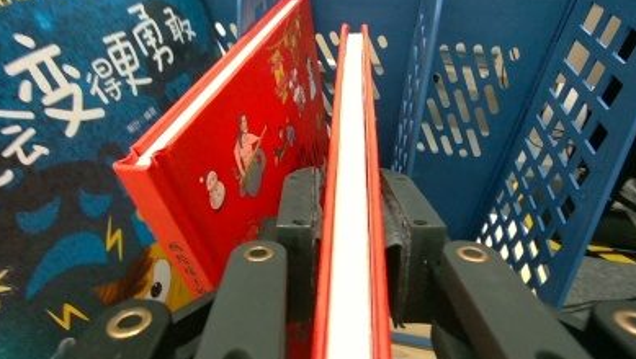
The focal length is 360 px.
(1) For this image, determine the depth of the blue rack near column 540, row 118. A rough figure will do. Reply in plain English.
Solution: Its depth is about 22 centimeters.
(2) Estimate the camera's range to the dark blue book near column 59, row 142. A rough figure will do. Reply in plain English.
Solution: Roughly 14 centimeters from the viewpoint.
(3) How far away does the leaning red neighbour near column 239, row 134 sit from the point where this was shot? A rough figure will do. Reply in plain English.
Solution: About 13 centimeters from the camera.
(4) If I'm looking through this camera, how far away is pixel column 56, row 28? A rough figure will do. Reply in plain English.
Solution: Its depth is about 14 centimeters.
